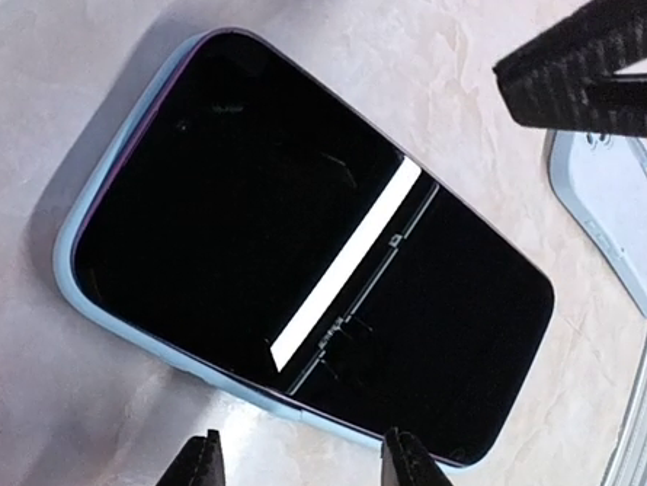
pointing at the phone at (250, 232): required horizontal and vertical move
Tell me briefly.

I'd say 1.1 cm left and 3.0 cm up.

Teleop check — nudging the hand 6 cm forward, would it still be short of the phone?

no

